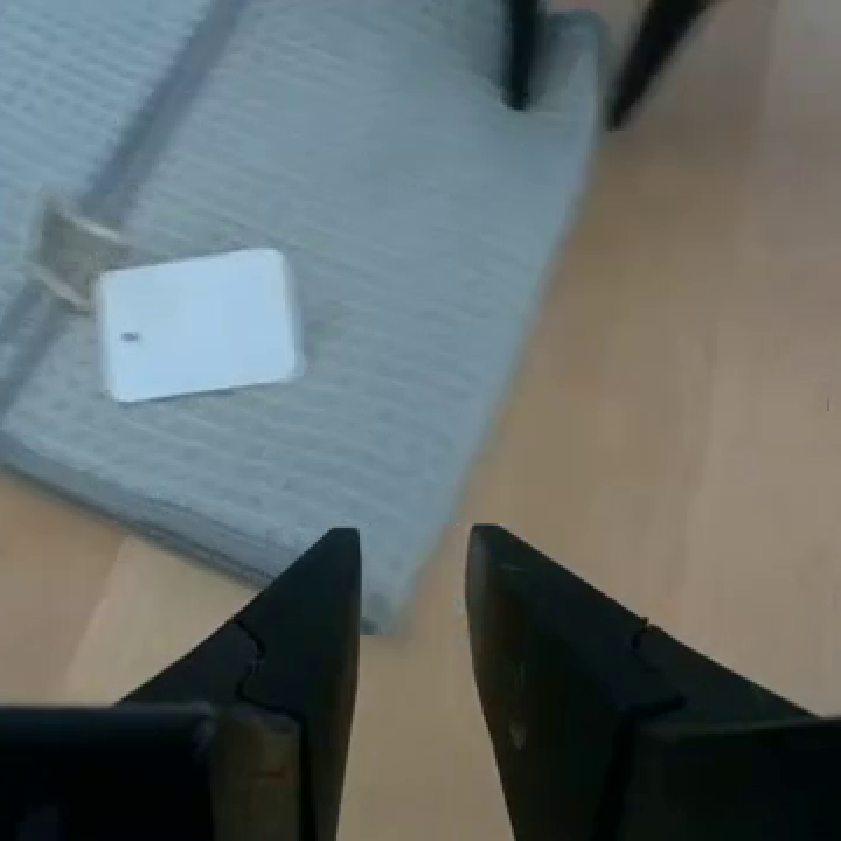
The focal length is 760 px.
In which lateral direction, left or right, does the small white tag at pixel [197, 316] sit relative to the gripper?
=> left
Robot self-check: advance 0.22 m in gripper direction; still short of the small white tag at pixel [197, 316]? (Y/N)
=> N
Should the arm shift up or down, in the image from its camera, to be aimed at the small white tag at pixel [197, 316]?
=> up
